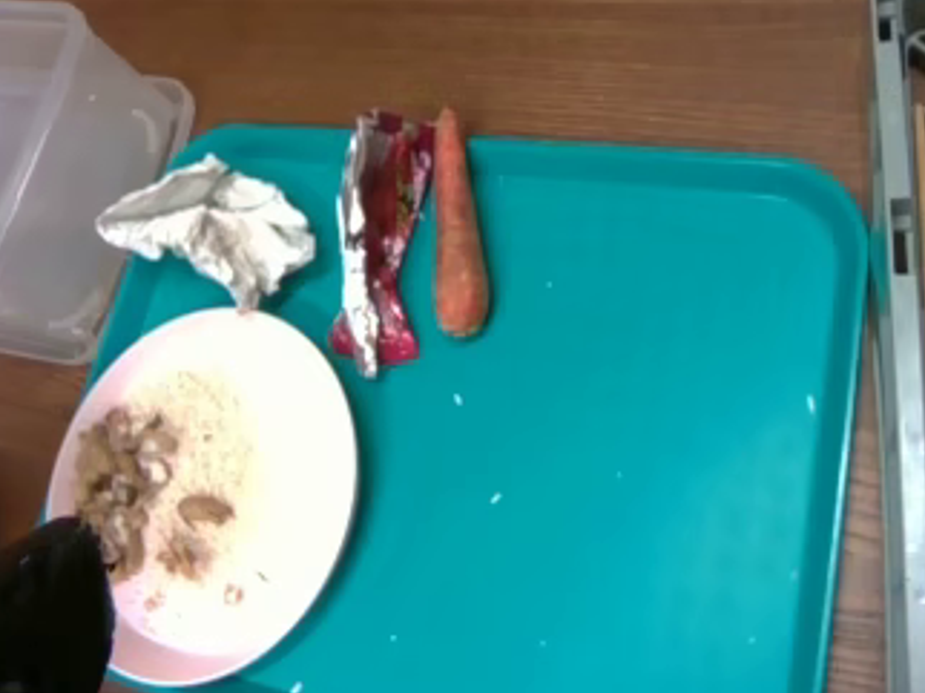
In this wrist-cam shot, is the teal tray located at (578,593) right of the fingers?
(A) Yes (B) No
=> (A)
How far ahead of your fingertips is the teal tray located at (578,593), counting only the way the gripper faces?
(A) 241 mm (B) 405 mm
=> (A)
